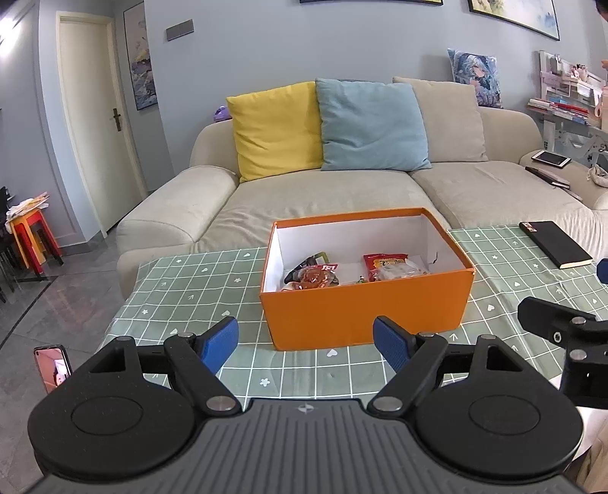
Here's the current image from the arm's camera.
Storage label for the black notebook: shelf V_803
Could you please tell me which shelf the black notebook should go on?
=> Shelf V_803.
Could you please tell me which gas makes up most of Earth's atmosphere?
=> Nitrogen.
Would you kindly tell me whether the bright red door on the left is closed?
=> The door is off-white, not bright red.
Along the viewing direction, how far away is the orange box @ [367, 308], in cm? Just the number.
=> 36.3
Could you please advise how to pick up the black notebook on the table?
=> Please grip it firmly across both covers so that it stays closed as you lift it.
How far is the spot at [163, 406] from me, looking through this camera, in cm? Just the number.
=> 5.5
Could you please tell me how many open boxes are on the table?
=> One open box.
